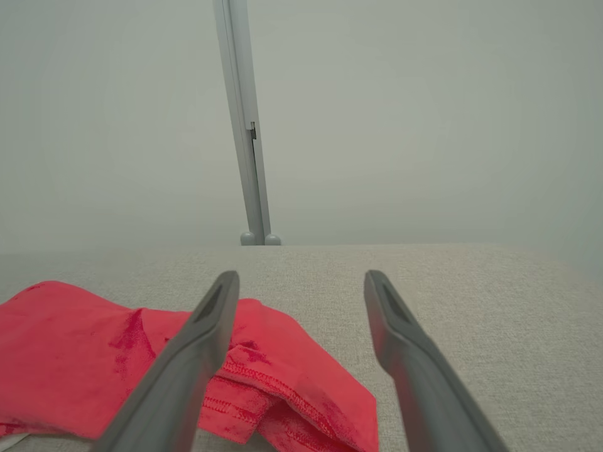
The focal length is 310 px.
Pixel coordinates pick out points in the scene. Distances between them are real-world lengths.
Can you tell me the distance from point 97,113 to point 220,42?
12.69 inches

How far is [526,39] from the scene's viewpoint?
556 mm

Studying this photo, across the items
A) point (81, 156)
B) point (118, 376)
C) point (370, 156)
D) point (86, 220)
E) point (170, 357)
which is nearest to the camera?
point (170, 357)

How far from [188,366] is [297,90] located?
63.6 cm

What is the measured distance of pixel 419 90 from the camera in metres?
0.61

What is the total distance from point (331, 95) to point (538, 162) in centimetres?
44.3

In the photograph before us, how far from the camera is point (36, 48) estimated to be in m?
0.64

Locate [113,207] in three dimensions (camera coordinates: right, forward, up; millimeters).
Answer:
(-487, 790, 48)

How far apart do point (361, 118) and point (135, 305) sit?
0.53 meters

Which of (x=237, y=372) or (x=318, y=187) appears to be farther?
(x=318, y=187)

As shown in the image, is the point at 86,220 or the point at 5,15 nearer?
the point at 5,15

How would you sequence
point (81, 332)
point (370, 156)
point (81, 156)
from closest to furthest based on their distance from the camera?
point (81, 332) < point (370, 156) < point (81, 156)

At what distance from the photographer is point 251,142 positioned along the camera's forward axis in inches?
27.52

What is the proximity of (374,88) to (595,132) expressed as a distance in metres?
0.44

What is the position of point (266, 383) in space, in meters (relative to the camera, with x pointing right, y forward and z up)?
(-0.020, 0.169, -0.090)

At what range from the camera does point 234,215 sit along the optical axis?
777 mm

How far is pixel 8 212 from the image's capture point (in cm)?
81.9

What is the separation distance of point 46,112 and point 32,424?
2.480 feet

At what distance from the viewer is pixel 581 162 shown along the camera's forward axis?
630 millimetres

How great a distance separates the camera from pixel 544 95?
0.59m

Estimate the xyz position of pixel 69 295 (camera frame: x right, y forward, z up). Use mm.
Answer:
(-247, 315, -73)

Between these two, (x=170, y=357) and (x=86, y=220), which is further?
(x=86, y=220)

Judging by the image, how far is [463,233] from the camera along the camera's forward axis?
721 mm
